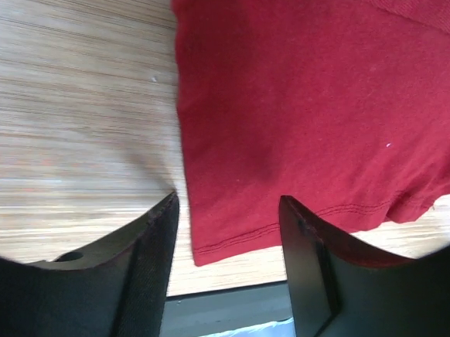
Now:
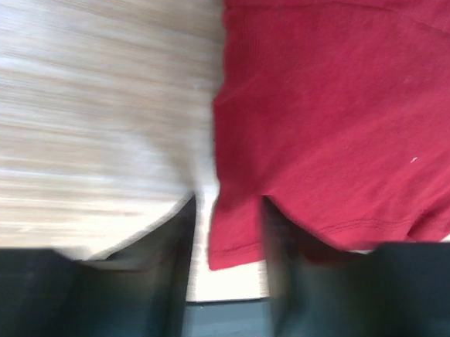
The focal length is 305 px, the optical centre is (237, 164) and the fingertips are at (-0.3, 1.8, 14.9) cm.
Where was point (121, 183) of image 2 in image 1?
[83, 184]
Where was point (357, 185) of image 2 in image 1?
[334, 174]
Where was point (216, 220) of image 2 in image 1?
[196, 216]
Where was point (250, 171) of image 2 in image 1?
[222, 167]
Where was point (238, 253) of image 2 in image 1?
[222, 246]
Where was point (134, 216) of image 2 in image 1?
[101, 217]
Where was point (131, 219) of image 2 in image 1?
[99, 220]
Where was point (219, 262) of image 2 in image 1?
[205, 257]
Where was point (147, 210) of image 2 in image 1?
[115, 210]
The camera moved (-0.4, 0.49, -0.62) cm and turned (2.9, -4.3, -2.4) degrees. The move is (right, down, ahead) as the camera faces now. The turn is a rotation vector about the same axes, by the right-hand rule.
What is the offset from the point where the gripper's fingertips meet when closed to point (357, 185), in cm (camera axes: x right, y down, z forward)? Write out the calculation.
Same point in image 1: (334, 174)
Lens distortion: small
With the camera's turn undone = (334, 174) rotated by (-2.9, 4.3, 2.4) degrees = (359, 195)
Shift in y = 195 − 185 = 10 px
Pixels from centre = 195 − 164 = 31 px
Depth = (focal length × move down − pixels from centre × move ahead) ÷ shift = (305 × 0.49 − 31 × (-0.62)) ÷ 10 = (149.45 − (-19.22)) ÷ 10 = 168.67 ÷ 10 = 16.9 cm
Right of the camera = (x − centre x) × depth ÷ focal length = (357 − 237) × 16.9 ÷ 305 = 6.6 cm
Down from the camera = (y − centre y) × depth ÷ focal length = (185 − 164) × 16.9 ÷ 305 = 1.2 cm
Offset = (right, down, depth) − fingertips = (6.6, 1.2, 16.9) − (-0.3, 1.8, 14.9) = (6.9, -0.6, 2.0) cm
Would the fingertips close on that exact spot? no
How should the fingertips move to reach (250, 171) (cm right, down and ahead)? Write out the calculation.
Same point in image 1: (222, 167)
Lens distortion: small
With the camera's turn undone = (222, 167) rotated by (-2.9, 4.3, 2.4) degrees = (244, 182)
Shift in y = 182 − 171 = 11 px
Pixels from centre = 182 − 164 = 18 px
Depth = (focal length × move down − pixels from centre × move ahead) ÷ shift = (305 × 0.49 − 18 × (-0.62)) ÷ 11 = (149.45 − (-11.16)) ÷ 11 = 160.61 ÷ 11 = 14.6 cm
Right of the camera = (x − centre x) × depth ÷ focal length = (250 − 237) × 14.6 ÷ 305 = 0.6 cm
Down from the camera = (y − centre y) × depth ÷ focal length = (171 − 164) × 14.6 ÷ 305 = 0.3 cm
Offset = (right, down, depth) − fingertips = (0.6, 0.3, 14.6) − (-0.3, 1.8, 14.9) = (0.9, -1.5, -0.3) cm
Would the fingertips close on that exact spot? maybe
